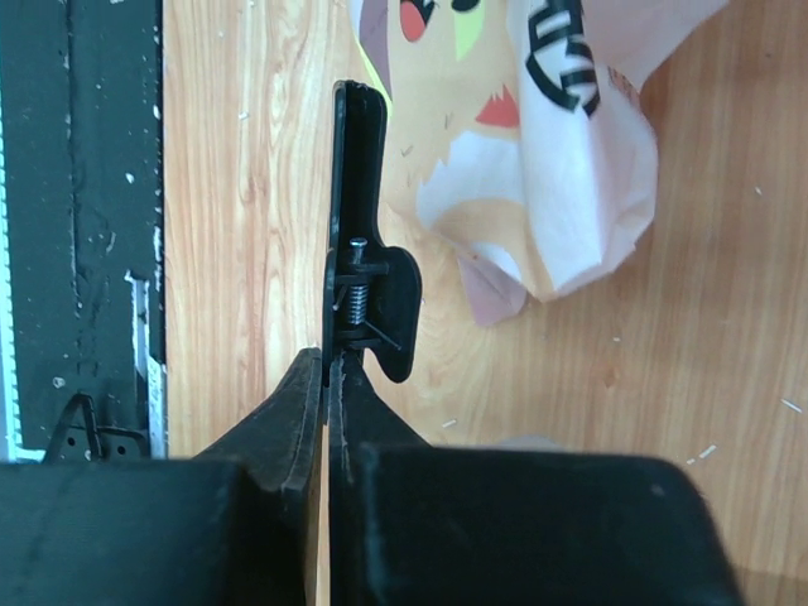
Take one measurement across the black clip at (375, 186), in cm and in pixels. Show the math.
Real size ≈ 6.2 cm
Edges: (370, 349), (379, 93)
Apparent size = sqrt((379 - 370)^2 + (349 - 93)^2) = 256 px
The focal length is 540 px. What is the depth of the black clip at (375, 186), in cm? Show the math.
Depth = focal length * real size / apparent size = 540 * 6.2 / 256 = 13.1 cm
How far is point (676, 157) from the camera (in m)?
0.26
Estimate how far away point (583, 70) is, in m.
0.12
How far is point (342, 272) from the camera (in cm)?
13.3
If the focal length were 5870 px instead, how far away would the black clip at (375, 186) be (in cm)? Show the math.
Depth = focal length * real size / apparent size = 5870 * 6.2 / 256 = 142.2 cm
